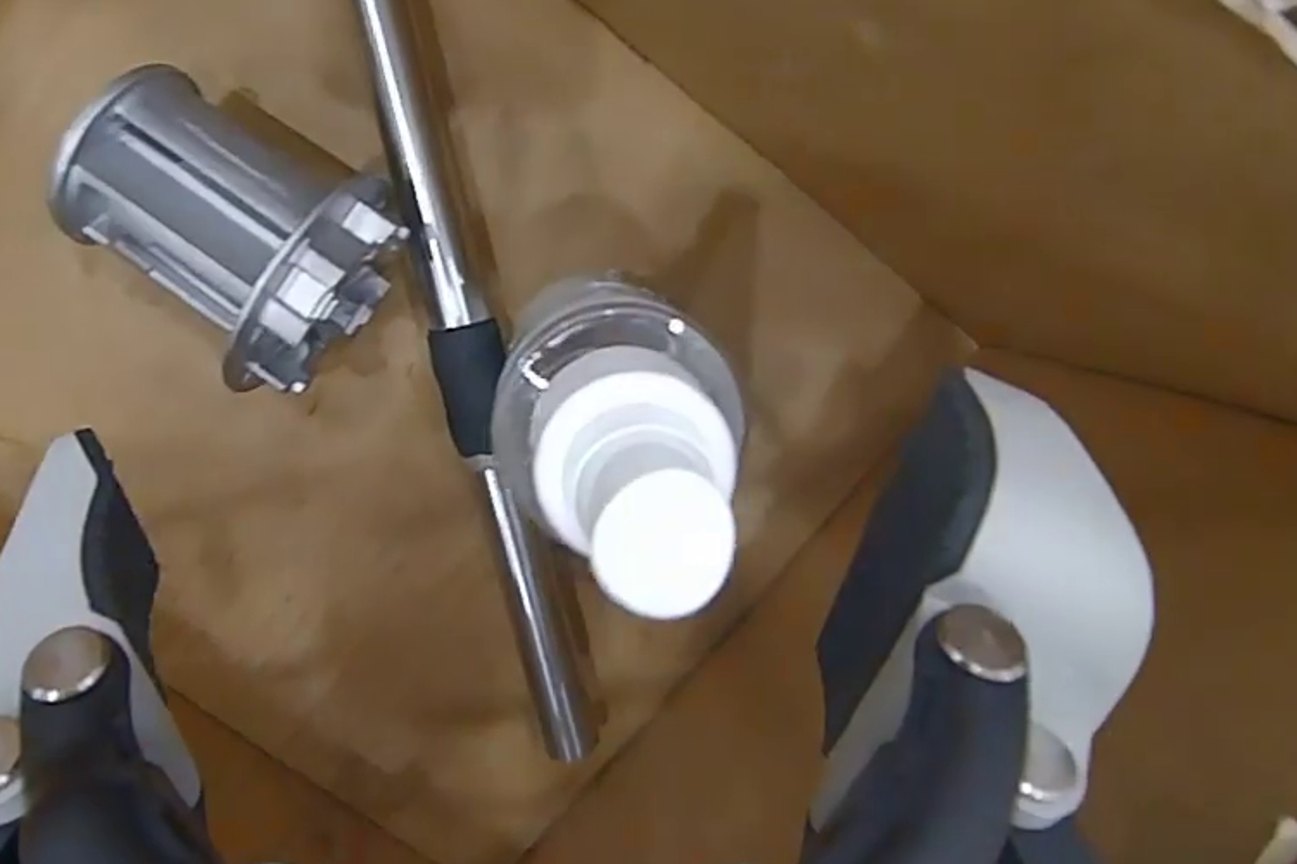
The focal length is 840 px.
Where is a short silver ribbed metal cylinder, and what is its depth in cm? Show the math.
Location: (272, 253)
Endpoints: (103, 93), (357, 327)
Span in the image = sqrt((357 - 103)^2 + (327 - 93)^2) = 345 px
True span: about 7.5 cm
Distance = focal length * true span / span in the image = 840 * 7.5 / 345 = 18.3 cm
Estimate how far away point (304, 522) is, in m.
0.231
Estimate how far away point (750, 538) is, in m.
0.234
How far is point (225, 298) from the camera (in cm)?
18.0
